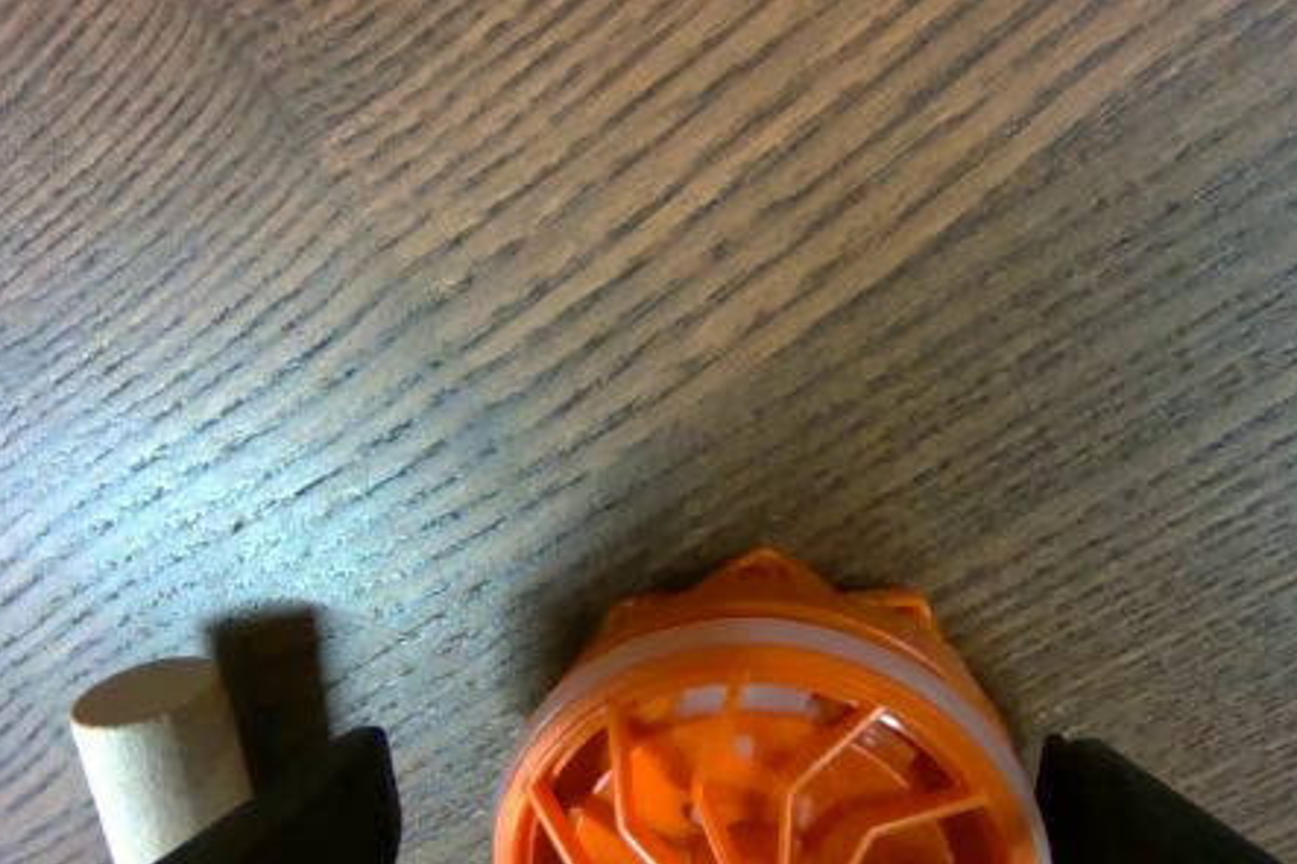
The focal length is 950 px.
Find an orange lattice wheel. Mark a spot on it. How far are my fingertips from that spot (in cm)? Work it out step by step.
Where the fingertips would meet: pixel (738, 776), depth ~ 9.5 cm
Orange lattice wheel: pixel (771, 806), depth ~ 8.3 cm
Forward = object depth - fingertip depth = 8.3 - 9.5 = -1.2 cm
Right of the fingertips ~ 0.3 cm
Down from the fingertips ~ -0.2 cm
Straight-line distance = sqrt(forward**2 + right**2 + down**2) = sqrt((-1.2)**2 + 0.3**2 + (-0.2)**2) = 1.3 cm
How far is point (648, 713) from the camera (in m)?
0.084
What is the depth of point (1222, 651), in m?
0.099
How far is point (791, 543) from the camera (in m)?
0.102
